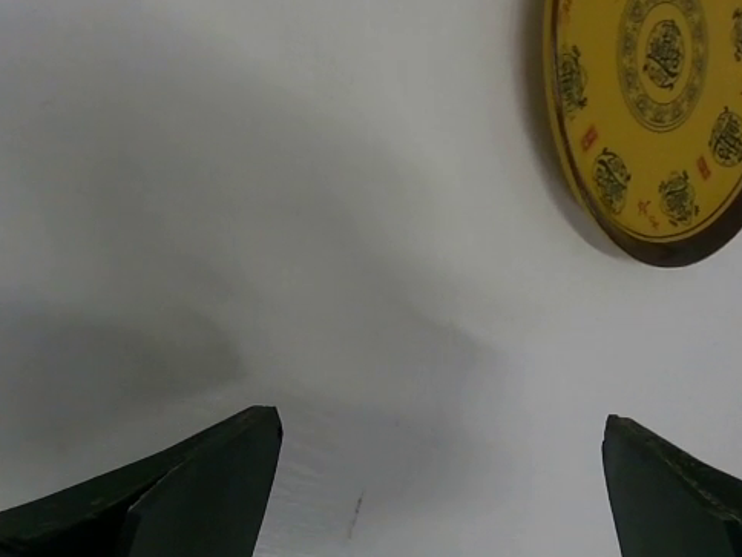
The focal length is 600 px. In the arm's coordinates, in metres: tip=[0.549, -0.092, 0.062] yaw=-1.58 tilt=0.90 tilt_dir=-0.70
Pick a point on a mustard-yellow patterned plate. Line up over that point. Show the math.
Mustard-yellow patterned plate: pixel (673, 80)
Spot straight below the gripper: (354, 387)
Gap right in the image ≈ 0.135 m
Gap up in the image ≈ 0.102 m
Image right, in the arm's axes = (cos(yaw), sin(yaw)) = (cos(-1.58), sin(-1.58)) = (-0.009, -1.000)
Image up, in the arm's axes = (-sin(yaw), cos(yaw)) = (1.000, -0.009)
Move = gap right × image right + gap up × image up = 0.135 × (-0.009, -1.000) + 0.102 × (1.000, -0.009) = (0.101, -0.136) m
New position = tip + move = (0.549, -0.092) + (0.101, -0.136) = (0.650, -0.228) m
Length of the move = √(0.101² + (-0.136)²) = 0.169 m
Lined up before moving (within 0.02 m)? 0.169 ≥ 0.02, so no
